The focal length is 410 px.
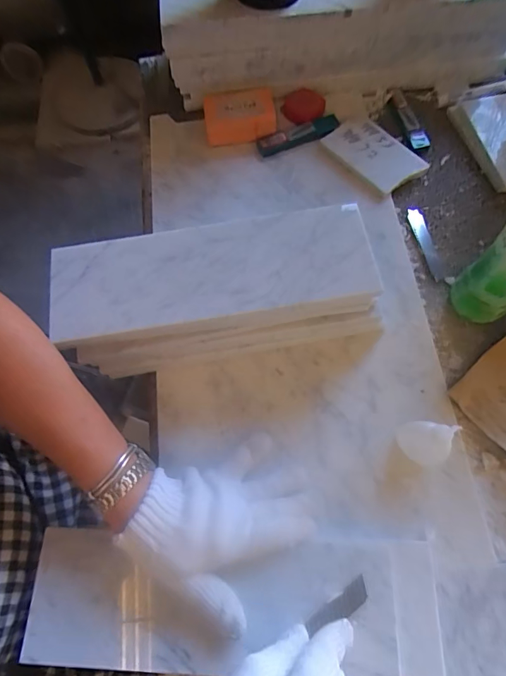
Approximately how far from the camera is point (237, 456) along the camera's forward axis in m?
0.392

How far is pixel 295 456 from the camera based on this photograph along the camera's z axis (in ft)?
1.298

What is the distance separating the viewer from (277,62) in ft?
1.719

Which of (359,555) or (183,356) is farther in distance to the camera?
(183,356)

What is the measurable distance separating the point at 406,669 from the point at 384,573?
0.234ft

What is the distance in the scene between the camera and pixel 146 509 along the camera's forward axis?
1.036ft

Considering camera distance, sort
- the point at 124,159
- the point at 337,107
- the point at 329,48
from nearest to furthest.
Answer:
the point at 329,48, the point at 337,107, the point at 124,159

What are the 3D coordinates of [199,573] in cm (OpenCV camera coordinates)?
(-4.2, 18.7, 31.4)

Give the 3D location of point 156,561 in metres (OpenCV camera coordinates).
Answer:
(-0.076, 0.176, 0.312)

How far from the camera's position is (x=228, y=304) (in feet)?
1.207

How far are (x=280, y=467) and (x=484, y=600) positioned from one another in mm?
206

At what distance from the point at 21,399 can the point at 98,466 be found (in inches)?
2.99

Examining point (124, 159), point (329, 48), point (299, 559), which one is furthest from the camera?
point (124, 159)

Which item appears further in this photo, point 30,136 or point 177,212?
point 30,136

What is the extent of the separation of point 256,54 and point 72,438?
1.635ft

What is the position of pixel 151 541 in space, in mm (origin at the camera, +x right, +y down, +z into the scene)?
(-79, 158, 309)

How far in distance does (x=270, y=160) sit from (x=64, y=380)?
38.6cm

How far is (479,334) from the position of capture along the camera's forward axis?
454mm

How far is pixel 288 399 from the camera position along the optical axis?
1.393 feet

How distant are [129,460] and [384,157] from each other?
46.4cm

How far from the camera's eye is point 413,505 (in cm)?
37.9

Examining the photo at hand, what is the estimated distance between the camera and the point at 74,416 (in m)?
0.313

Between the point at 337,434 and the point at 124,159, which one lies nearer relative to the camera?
the point at 337,434
